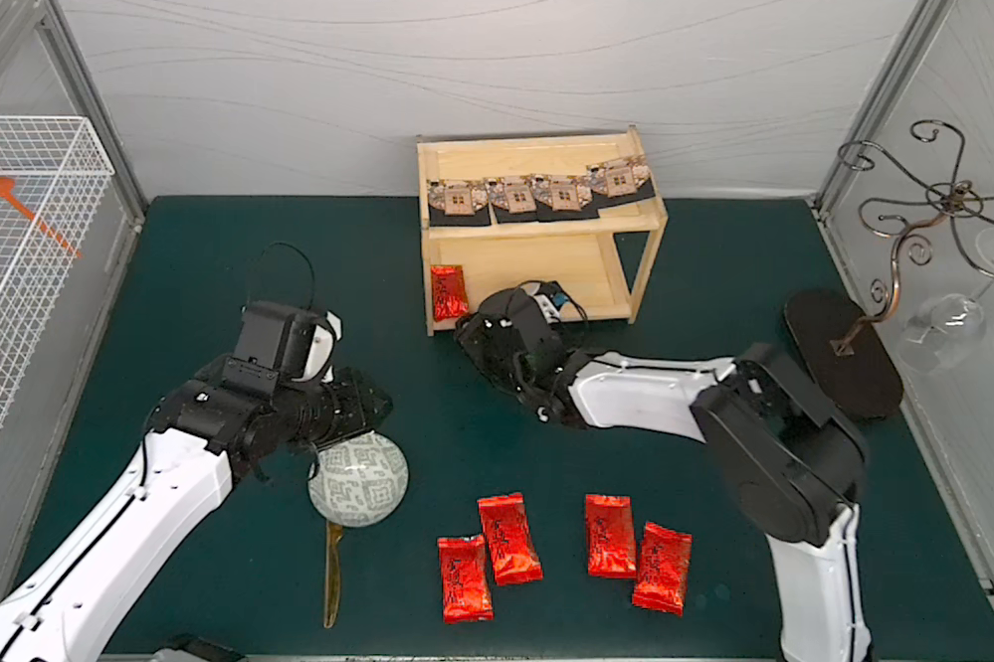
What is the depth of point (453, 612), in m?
0.804
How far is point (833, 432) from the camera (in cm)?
56.0
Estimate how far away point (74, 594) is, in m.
0.439
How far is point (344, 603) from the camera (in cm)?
82.4
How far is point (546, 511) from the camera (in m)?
0.897
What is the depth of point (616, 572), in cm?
83.9
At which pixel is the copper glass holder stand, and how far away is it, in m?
(847, 348), 1.025 m
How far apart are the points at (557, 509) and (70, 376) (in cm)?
73.2
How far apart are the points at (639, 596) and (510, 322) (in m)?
0.351
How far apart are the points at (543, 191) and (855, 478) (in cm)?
51.1
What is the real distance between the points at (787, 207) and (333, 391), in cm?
90.4
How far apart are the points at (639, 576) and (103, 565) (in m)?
0.588
